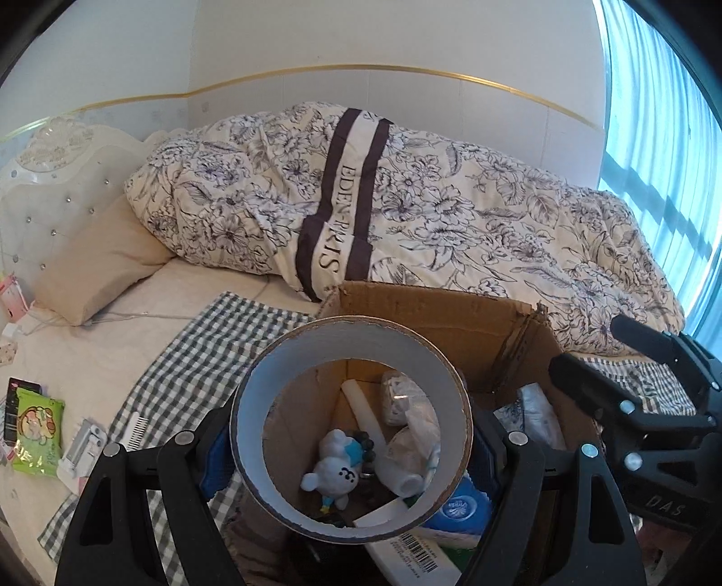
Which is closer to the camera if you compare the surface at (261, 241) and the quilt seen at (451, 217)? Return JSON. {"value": "surface at (261, 241)"}
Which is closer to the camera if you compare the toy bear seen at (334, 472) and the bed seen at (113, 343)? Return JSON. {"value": "toy bear"}
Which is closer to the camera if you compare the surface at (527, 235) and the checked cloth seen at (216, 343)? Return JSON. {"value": "checked cloth seen at (216, 343)"}
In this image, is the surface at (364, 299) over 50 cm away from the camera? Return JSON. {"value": false}
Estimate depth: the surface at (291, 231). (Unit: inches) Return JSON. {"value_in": 16.9}
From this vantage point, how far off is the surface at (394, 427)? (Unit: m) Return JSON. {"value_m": 0.293}
